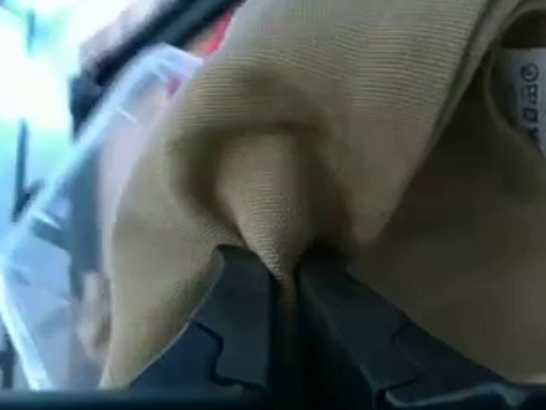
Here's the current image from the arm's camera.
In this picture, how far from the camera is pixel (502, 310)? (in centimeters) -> 13 centimeters
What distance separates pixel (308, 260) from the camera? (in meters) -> 0.10 meters
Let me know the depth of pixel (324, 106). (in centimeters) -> 11 centimeters
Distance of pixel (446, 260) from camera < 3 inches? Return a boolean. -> false
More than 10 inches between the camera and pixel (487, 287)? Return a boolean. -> false
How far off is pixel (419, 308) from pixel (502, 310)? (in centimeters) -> 2 centimeters
